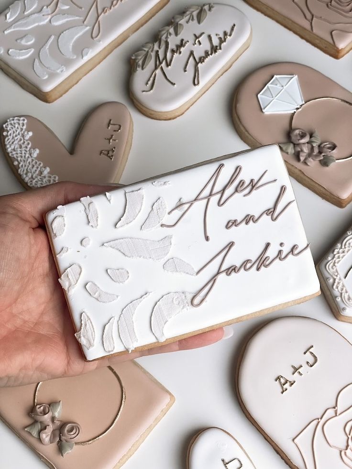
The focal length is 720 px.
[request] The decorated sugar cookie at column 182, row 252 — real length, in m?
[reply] 0.099 metres
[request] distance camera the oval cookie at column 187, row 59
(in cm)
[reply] 36.0 centimetres
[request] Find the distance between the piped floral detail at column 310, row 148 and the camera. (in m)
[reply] 0.347 metres
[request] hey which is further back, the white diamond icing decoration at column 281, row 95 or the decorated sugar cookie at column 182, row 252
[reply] the white diamond icing decoration
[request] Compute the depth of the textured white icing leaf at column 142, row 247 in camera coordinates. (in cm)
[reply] 29.1 centimetres
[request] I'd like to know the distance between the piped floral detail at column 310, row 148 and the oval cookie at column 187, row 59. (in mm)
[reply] 76 millimetres
